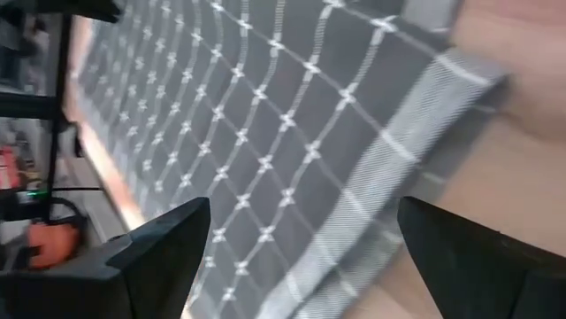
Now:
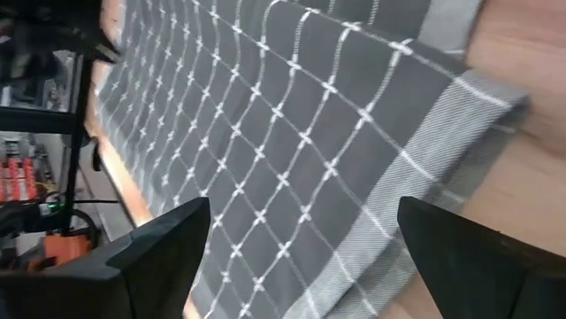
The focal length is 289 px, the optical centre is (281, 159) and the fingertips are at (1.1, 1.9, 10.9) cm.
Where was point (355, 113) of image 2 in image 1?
[337, 94]
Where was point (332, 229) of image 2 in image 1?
[314, 212]
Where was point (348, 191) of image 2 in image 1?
[328, 174]
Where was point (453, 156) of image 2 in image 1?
[433, 136]
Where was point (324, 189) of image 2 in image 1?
[306, 172]
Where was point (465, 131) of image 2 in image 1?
[446, 111]
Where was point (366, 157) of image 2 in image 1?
[348, 138]
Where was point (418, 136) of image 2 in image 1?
[399, 117]
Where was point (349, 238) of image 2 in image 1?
[331, 221]
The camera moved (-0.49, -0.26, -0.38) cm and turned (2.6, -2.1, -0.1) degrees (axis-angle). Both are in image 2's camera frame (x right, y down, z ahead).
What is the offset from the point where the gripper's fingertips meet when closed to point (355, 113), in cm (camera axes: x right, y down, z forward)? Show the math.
Same point in image 1: (337, 94)
Lens distortion: small
Without the rotation = (337, 94) rotated by (-2.6, 2.1, 0.1) degrees = (348, 107)
Parallax in x = 348 − 355 = -7 px, too small to triangulate
Depth ≈ 15.4 cm
Right of the camera = (x − centre x) × depth ÷ focal length = (355 − 281) × 15.4 ÷ 289 = 3.9 cm
Down from the camera = (y − centre y) × depth ÷ focal length = (113 − 159) × 15.4 ÷ 289 = -2.5 cm
Offset = (right, down, depth) − fingertips = (3.9, -2.5, 15.4) − (1.1, 1.9, 10.9) = (2.8, -4.4, 4.5) cm
Is that point where the fingertips would close? no
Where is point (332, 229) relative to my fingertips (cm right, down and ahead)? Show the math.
Same point in image 1: (314, 212)
Lens distortion: small
Without the rotation = (314, 212) rotated by (-2.6, 2.1, 0.1) degrees = (325, 226)
Parallax in x = 325 − 332 = -7 px, too small to triangulate
Depth ≈ 16.4 cm
Right of the camera = (x − centre x) × depth ÷ focal length = (332 − 281) × 16.4 ÷ 289 = 2.9 cm
Down from the camera = (y − centre y) × depth ÷ focal length = (229 − 159) × 16.4 ÷ 289 = 4.0 cm
Offset = (right, down, depth) − fingertips = (2.9, 4.0, 16.4) − (1.1, 1.9, 10.9) = (1.8, 2.1, 5.5) cm
Is that point where the fingertips would close? no
